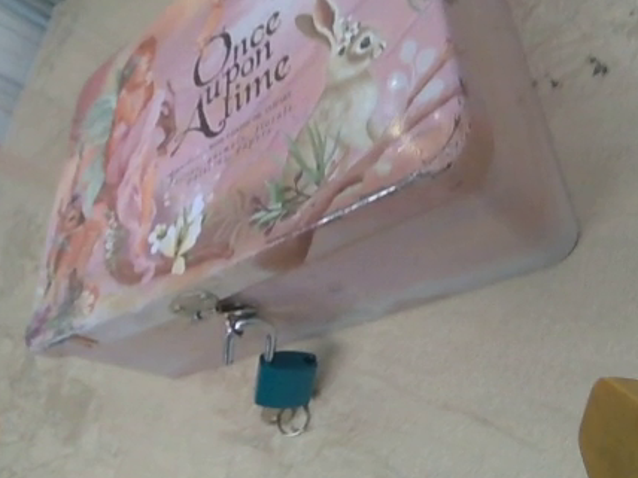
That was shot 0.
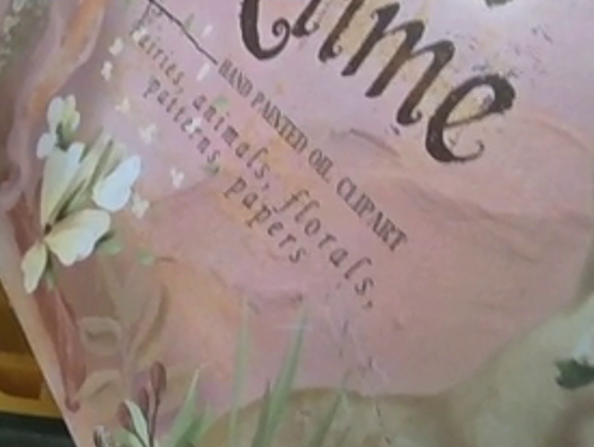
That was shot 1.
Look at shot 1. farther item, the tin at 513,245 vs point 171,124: point 171,124
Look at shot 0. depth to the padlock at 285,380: 25.1 centimeters
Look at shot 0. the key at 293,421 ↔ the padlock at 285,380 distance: 3.1 centimeters
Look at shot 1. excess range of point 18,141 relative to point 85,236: 2.3 centimeters
